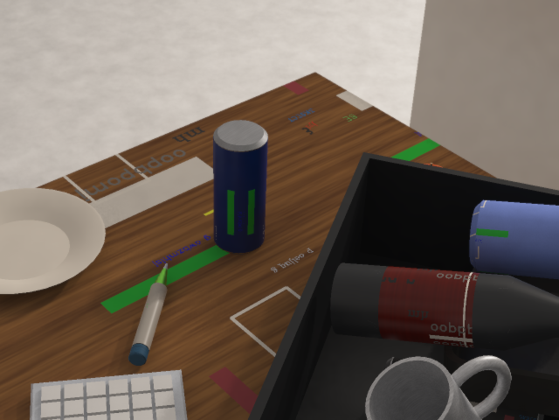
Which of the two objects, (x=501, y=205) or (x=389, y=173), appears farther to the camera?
(x=389, y=173)

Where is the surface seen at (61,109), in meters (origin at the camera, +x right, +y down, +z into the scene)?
(-0.512, -0.235, 2.440)

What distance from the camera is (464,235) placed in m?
1.022

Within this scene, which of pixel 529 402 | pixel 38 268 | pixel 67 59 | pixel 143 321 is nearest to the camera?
pixel 529 402

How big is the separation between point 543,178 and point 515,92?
127 millimetres

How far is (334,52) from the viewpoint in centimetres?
271.2

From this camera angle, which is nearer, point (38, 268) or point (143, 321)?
point (143, 321)

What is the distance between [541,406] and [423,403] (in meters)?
0.107

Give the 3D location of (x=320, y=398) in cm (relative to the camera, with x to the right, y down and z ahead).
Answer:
(3.6, 16.5, 90.9)

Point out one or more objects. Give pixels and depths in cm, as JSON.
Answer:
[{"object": "marker", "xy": [148, 320], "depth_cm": 96.0}]

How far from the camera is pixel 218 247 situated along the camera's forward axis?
3.505 ft

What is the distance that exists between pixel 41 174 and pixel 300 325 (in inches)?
59.80

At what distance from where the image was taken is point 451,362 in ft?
2.711

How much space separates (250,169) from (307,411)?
0.797ft

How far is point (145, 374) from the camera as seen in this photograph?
2.982ft

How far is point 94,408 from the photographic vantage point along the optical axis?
2.862 feet

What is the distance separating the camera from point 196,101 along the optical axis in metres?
2.493

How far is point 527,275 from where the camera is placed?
2.958 ft
